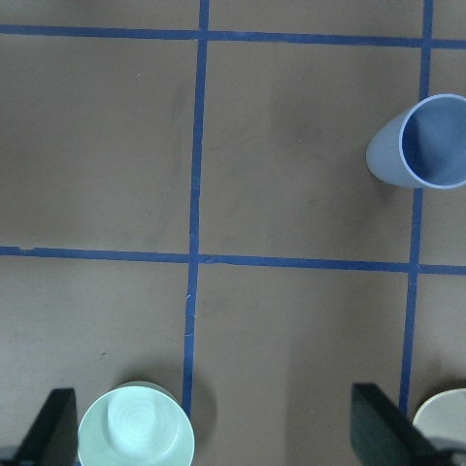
Aim at the cup near (x=431, y=148) image vertical direction ... Up
the cup near (x=431, y=148) lateral position vs fingertips ... Right 24.1 centimetres
forward end effector travel left to the cup near (x=431, y=148) ... 30.9 centimetres
